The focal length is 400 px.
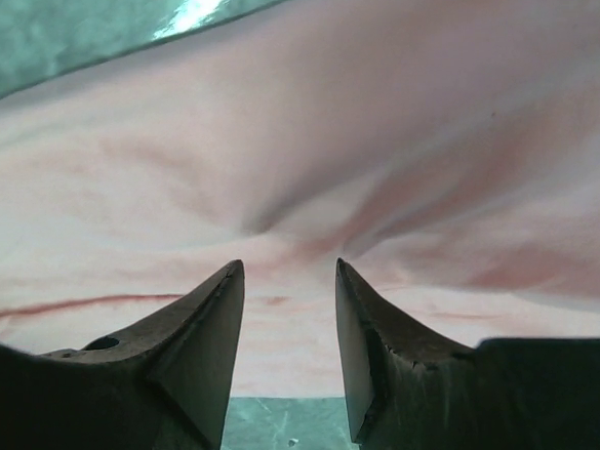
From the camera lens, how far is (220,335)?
108mm

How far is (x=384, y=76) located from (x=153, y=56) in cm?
7.3

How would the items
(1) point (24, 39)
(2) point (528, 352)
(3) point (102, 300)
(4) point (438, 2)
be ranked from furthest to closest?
(3) point (102, 300), (1) point (24, 39), (4) point (438, 2), (2) point (528, 352)

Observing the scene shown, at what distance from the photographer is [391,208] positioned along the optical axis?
5.86 inches

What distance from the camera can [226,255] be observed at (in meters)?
0.187

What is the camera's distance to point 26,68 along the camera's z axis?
0.139m

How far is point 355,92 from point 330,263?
0.079 metres

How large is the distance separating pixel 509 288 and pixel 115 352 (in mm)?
154

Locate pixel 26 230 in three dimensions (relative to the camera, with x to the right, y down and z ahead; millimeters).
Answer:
(-141, 3, 206)

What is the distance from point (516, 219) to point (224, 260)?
0.123m

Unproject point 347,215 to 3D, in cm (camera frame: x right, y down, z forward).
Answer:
(1.8, -0.4, 15.5)

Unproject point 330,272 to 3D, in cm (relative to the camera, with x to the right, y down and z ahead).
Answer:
(1.4, 2.1, 18.0)

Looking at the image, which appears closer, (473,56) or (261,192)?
(473,56)

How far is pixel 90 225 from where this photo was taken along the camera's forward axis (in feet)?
0.630

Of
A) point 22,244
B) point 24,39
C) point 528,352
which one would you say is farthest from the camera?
point 22,244

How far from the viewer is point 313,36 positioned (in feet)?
0.369

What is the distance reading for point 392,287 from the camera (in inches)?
6.97

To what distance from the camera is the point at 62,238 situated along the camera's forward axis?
0.669 ft

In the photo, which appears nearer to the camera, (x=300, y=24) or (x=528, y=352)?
(x=528, y=352)

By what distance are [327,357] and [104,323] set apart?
0.485 feet

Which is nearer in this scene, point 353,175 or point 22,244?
point 353,175

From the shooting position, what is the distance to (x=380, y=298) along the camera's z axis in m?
0.105

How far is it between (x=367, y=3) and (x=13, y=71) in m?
0.125
